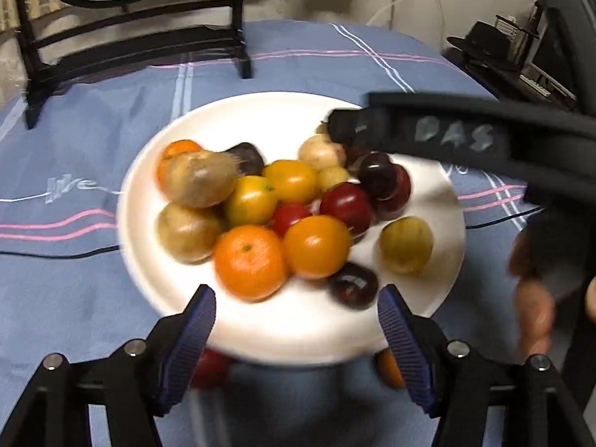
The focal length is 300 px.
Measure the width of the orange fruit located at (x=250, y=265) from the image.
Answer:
40mm.
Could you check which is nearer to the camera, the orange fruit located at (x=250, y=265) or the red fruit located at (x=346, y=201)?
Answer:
The orange fruit.
